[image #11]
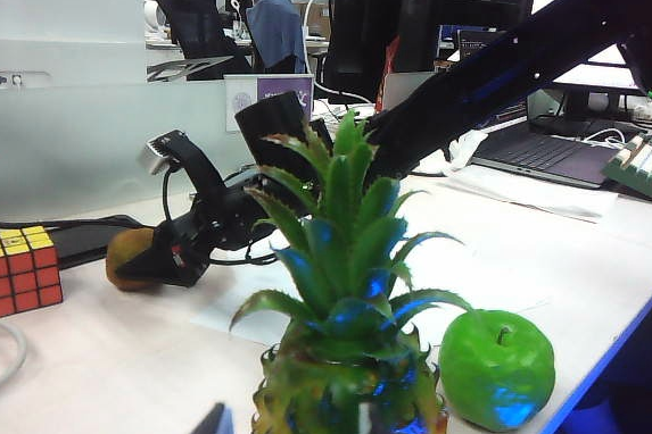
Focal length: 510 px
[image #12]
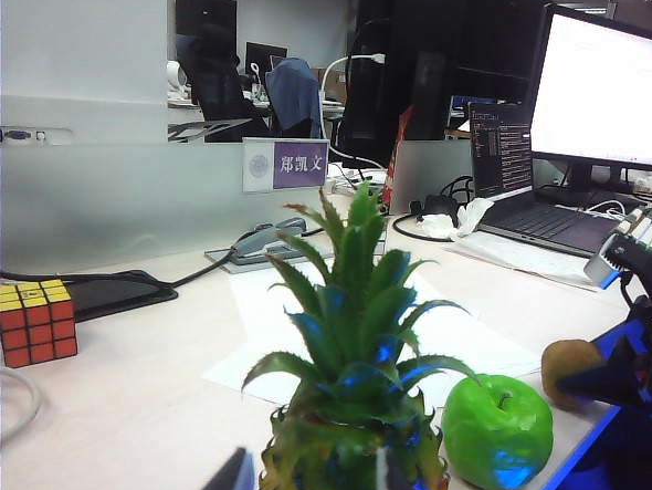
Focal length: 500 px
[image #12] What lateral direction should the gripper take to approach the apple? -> Right
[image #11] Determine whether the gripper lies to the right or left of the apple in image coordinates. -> Left
